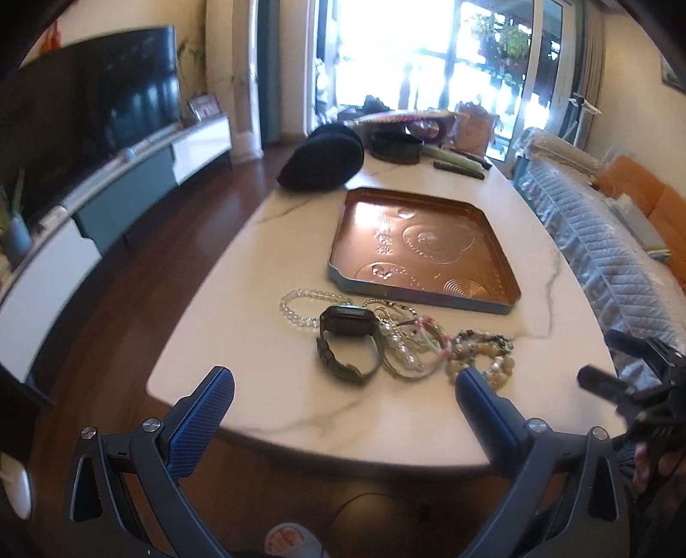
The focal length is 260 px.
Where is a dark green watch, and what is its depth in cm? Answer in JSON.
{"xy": [341, 320], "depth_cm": 22.9}
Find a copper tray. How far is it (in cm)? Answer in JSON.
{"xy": [420, 249], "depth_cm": 35.8}
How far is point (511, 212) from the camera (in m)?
0.49
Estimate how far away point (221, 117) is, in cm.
123.3
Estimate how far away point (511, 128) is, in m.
1.72
